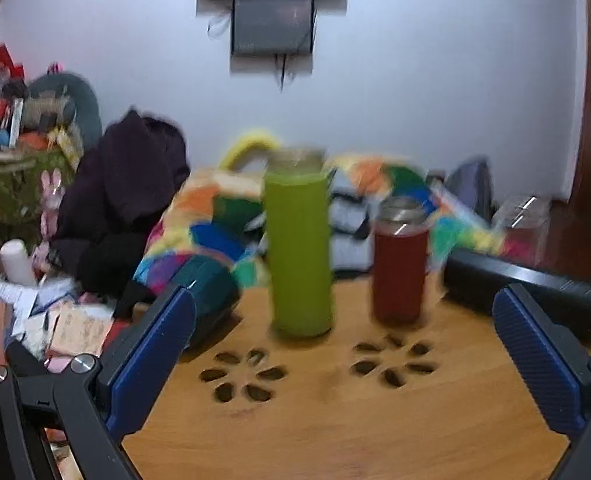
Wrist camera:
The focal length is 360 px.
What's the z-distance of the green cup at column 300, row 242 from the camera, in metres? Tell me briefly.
0.32m from the camera.
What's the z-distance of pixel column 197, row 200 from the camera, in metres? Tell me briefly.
0.90m from the camera.
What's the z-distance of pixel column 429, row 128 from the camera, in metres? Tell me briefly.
1.86m from the camera.
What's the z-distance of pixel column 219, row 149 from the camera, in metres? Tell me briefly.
1.84m from the camera.
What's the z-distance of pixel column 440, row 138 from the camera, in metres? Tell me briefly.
1.89m from the camera.
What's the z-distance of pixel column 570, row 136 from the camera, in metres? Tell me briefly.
1.95m from the camera.
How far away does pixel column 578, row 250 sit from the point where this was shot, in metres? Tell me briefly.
Its depth is about 1.63m.
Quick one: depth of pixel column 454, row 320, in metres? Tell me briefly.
Pixel column 454, row 320 sits about 0.36m away.
